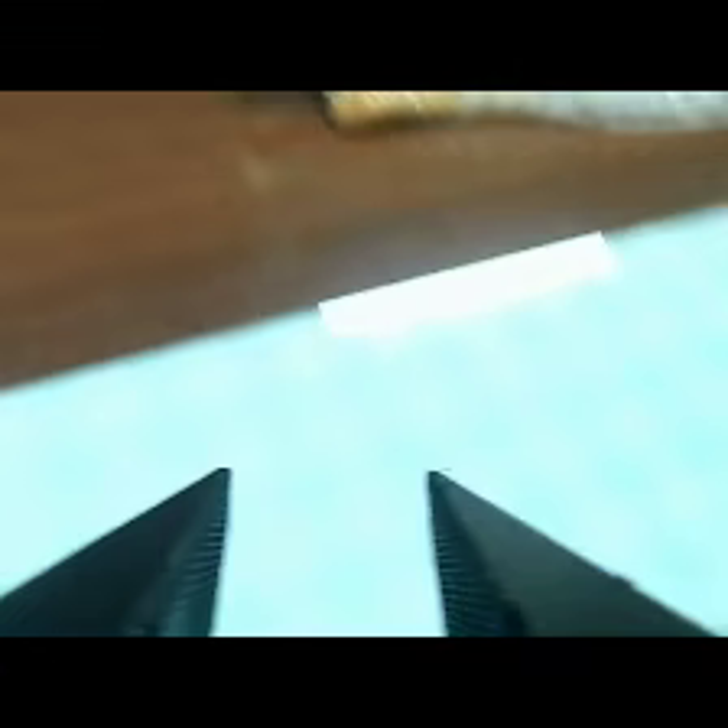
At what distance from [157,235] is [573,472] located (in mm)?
411

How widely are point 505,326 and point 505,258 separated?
82mm

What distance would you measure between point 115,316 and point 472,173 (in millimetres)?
389

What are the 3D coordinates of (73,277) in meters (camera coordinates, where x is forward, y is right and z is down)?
(0.663, -0.226, -0.084)

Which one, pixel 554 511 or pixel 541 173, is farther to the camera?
pixel 541 173

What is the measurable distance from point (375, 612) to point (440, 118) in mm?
544

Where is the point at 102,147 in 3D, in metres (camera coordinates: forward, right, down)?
(0.761, -0.231, -0.223)

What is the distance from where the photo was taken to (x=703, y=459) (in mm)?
621

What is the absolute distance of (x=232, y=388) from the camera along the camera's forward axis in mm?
616

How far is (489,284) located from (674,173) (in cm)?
28.2

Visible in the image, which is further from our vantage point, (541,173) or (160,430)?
(541,173)

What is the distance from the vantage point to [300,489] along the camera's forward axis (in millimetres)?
571

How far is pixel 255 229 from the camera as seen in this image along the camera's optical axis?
28.35 inches

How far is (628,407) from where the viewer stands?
2.115ft

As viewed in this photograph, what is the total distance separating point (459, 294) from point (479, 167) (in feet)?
0.588

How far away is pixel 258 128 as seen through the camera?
0.800m

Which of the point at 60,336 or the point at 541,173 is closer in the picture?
the point at 60,336

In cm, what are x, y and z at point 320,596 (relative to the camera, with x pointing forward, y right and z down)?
(52.6, -1.3, 14.8)

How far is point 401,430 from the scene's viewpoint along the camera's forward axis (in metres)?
0.609

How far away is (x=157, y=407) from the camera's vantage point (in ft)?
1.961

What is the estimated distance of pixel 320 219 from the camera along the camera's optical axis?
2.416 feet
